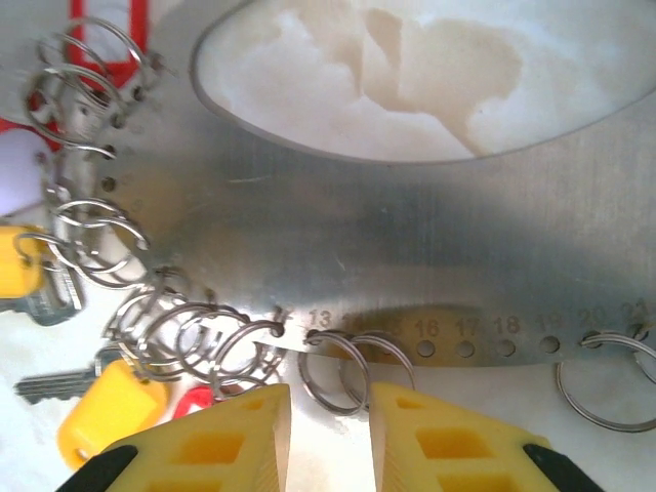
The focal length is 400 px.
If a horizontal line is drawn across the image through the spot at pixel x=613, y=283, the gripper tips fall below it.
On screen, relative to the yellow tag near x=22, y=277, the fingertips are lower.
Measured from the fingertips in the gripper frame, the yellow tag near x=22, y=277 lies 9.4 cm left, 1.2 cm up and 3.8 cm forward.
